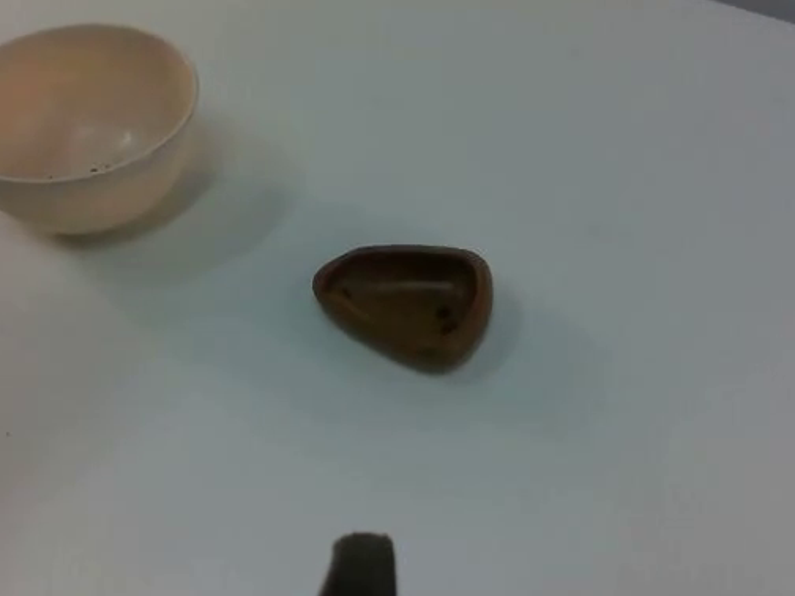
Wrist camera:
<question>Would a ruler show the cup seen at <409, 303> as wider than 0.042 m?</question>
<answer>Yes.</answer>
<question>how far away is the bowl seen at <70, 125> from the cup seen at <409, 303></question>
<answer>I get 0.251 m.</answer>
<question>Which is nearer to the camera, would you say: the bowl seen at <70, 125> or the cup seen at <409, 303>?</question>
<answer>I'd say the cup.</answer>
